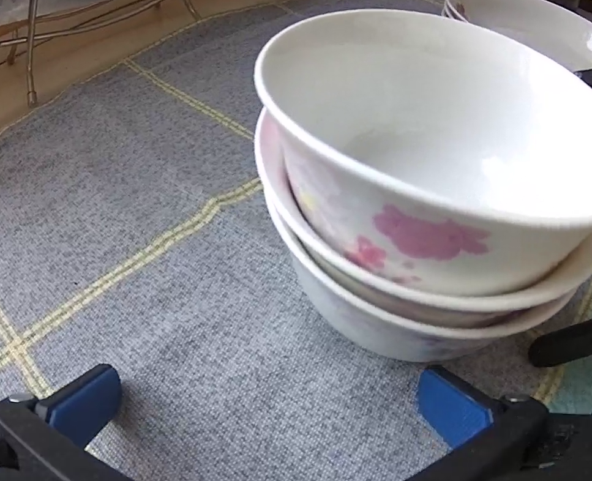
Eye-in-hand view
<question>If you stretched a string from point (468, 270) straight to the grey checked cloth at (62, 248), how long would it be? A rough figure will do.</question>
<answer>Around 17 centimetres, point to point.</answer>
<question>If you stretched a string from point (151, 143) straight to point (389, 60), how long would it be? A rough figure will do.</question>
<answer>Around 13 centimetres, point to point.</answer>
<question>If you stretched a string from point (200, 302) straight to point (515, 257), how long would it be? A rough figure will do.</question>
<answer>Around 12 centimetres, point to point.</answer>
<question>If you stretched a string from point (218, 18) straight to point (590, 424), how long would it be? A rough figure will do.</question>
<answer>Around 37 centimetres, point to point.</answer>
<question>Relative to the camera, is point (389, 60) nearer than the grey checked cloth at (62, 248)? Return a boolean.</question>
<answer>True</answer>
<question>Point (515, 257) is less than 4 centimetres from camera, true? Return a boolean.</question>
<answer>False</answer>
